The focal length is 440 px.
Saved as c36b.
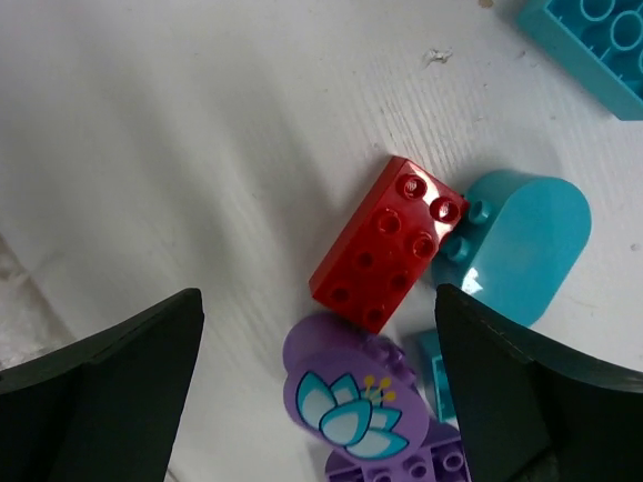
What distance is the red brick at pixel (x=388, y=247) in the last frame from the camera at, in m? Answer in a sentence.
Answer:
From where the picture was taken, the red brick at pixel (x=388, y=247) in the last frame is about 0.166 metres away.
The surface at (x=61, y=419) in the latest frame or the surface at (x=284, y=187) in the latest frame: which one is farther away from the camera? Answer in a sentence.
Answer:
Comparing the surface at (x=61, y=419) in the latest frame with the surface at (x=284, y=187) in the latest frame, the object at greater depth is the surface at (x=284, y=187) in the latest frame.
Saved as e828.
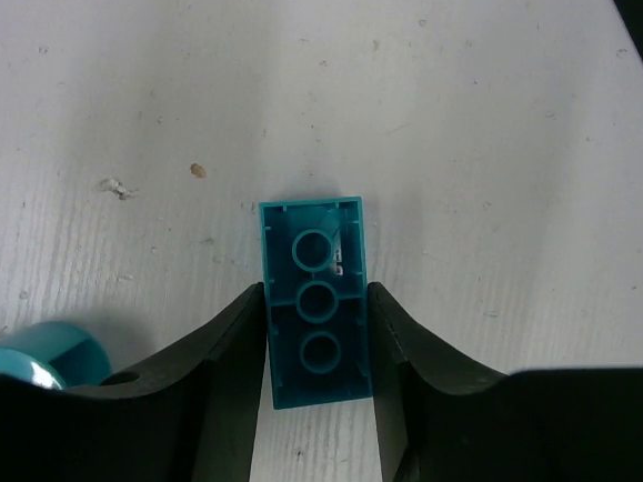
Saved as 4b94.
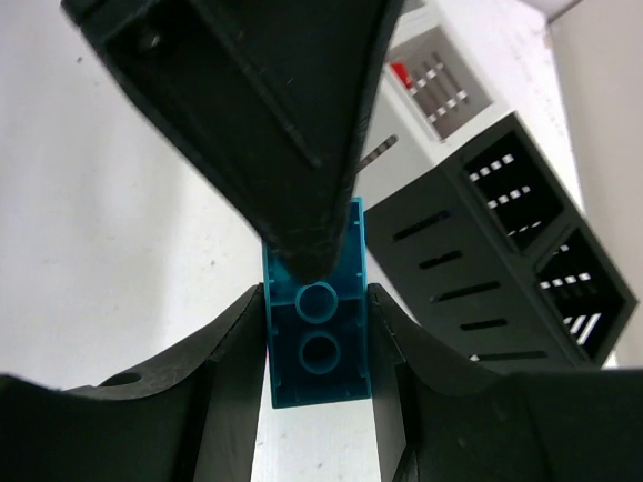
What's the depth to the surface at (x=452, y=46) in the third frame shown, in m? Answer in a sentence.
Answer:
Looking through the camera, the surface at (x=452, y=46) in the third frame shown is about 0.332 metres away.
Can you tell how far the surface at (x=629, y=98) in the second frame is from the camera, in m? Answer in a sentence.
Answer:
The depth of the surface at (x=629, y=98) in the second frame is 0.174 metres.
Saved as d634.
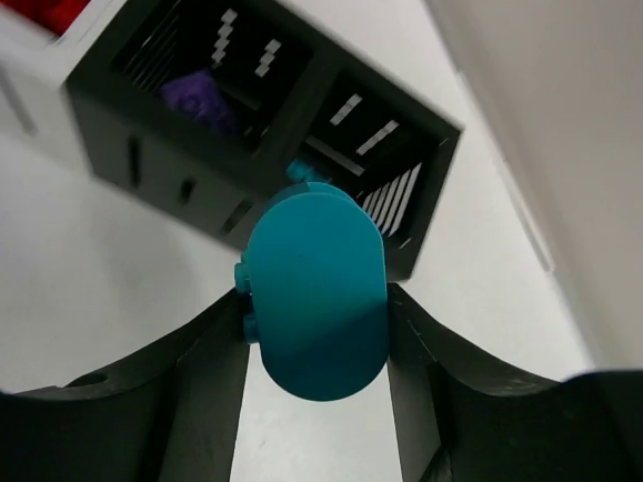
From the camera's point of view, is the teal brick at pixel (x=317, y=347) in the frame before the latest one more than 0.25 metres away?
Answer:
No.
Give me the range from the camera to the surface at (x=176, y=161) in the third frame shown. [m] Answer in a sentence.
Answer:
The picture puts the surface at (x=176, y=161) in the third frame shown at a depth of 0.348 metres.
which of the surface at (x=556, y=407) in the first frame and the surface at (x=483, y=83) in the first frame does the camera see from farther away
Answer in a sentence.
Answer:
Between the surface at (x=556, y=407) in the first frame and the surface at (x=483, y=83) in the first frame, the more distant from the lens is the surface at (x=483, y=83) in the first frame.
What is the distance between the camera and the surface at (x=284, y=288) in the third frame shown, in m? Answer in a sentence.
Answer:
The depth of the surface at (x=284, y=288) in the third frame shown is 0.134 metres.
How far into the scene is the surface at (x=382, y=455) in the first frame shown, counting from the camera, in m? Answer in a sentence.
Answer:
Measured from the camera, the surface at (x=382, y=455) in the first frame shown is 0.177 metres away.
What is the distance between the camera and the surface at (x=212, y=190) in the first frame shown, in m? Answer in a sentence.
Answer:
From the lens, the surface at (x=212, y=190) in the first frame shown is about 0.174 metres away.
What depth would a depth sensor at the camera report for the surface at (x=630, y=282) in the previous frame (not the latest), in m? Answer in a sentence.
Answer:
Seen from the camera, the surface at (x=630, y=282) in the previous frame (not the latest) lies at a depth of 0.539 metres.
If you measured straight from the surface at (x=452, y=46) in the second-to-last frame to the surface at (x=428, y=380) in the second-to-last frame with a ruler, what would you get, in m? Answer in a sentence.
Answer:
The distance of the surface at (x=452, y=46) in the second-to-last frame from the surface at (x=428, y=380) in the second-to-last frame is about 0.324 metres.
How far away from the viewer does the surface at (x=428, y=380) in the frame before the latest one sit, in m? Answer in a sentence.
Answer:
In camera coordinates, the surface at (x=428, y=380) in the frame before the latest one has a depth of 0.070 metres.
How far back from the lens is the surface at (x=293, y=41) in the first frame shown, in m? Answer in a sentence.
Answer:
From the look of it, the surface at (x=293, y=41) in the first frame shown is 0.163 metres from the camera.
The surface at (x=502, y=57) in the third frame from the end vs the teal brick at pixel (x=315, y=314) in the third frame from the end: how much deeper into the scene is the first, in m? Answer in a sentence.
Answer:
The additional distance from the camera to the surface at (x=502, y=57) in the third frame from the end, beyond the teal brick at pixel (x=315, y=314) in the third frame from the end, is 0.030 metres.
